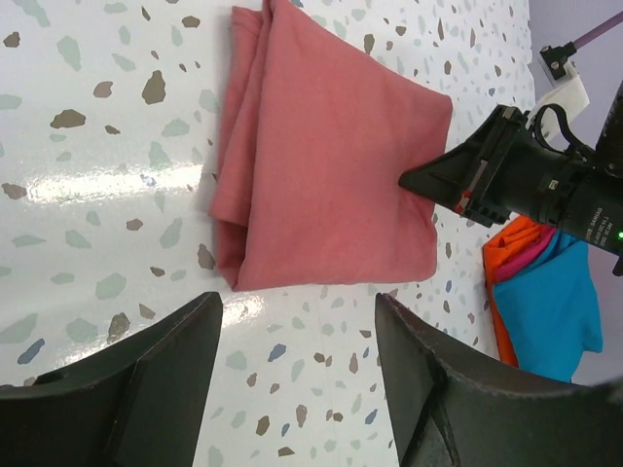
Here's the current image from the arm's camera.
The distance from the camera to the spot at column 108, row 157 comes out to 242 millimetres.
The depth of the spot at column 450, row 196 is 355 millimetres.
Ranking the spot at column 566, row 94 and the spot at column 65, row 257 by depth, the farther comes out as the spot at column 566, row 94.
